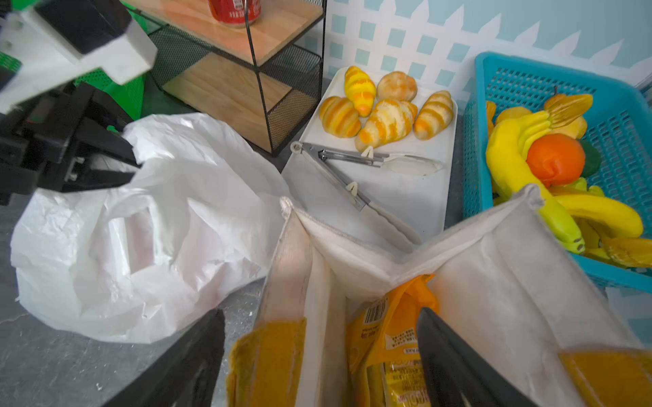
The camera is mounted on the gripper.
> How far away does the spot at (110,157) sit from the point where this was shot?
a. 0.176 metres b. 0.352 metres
a
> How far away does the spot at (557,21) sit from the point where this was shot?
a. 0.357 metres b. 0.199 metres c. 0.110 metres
a
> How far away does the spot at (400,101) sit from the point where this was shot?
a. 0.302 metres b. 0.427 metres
b
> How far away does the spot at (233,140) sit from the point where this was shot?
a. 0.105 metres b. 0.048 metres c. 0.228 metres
c
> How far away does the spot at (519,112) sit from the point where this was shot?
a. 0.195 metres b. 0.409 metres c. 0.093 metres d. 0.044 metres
b
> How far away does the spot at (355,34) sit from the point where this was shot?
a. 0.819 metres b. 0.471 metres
b
